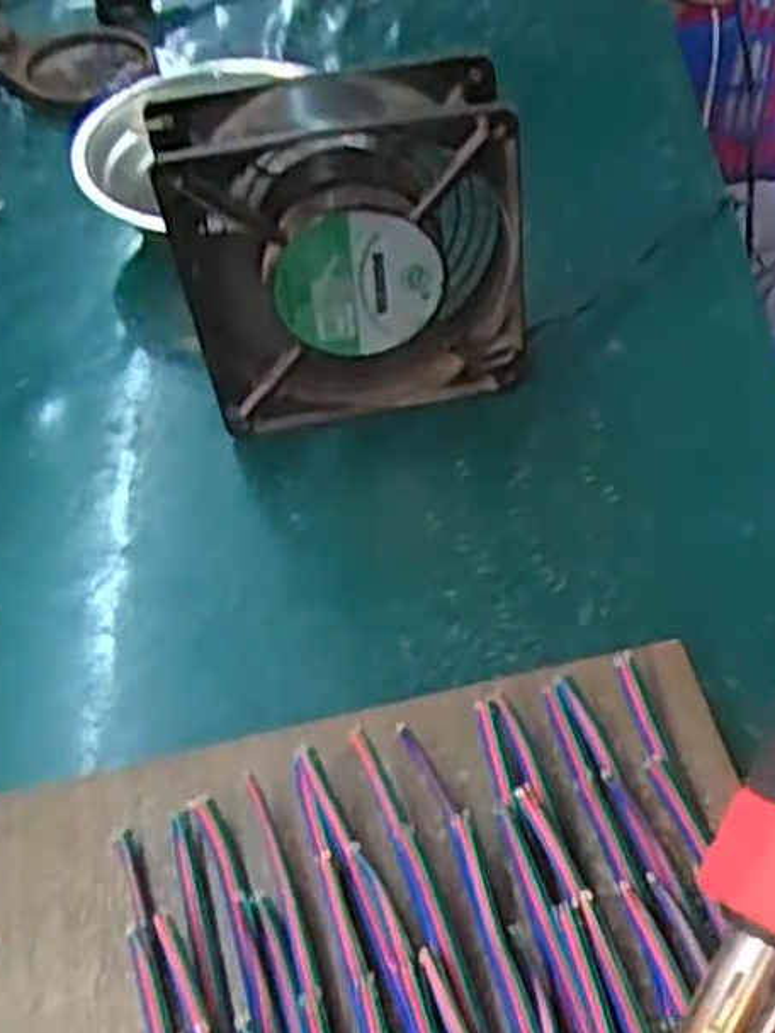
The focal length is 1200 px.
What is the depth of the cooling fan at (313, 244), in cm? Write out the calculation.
Edges: (175, 269), (522, 211)
True size: about 12.9 cm
Apparent size = sqrt((522 - 175)^2 + (269 - 211)^2) = 352 px
Distance from the camera = focal length * true size / apparent size = 1200 * 12.9 / 352 = 44.0 cm
